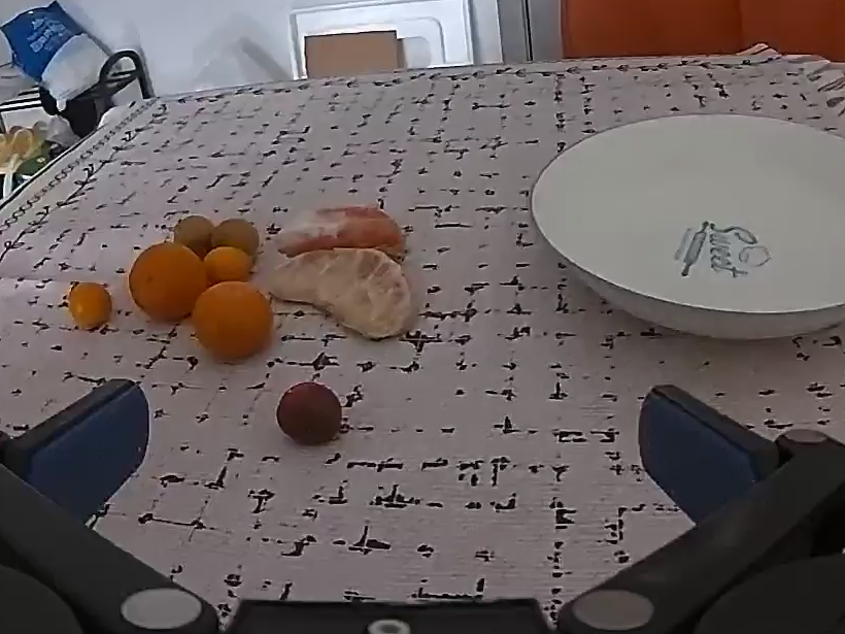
How about the small dark red fruit, does it exceed 13 millimeters across? (yes/no)
Yes.
If you measured from the camera, would the plate at <703, 224> or the small dark red fruit be closer?
Should be the small dark red fruit.
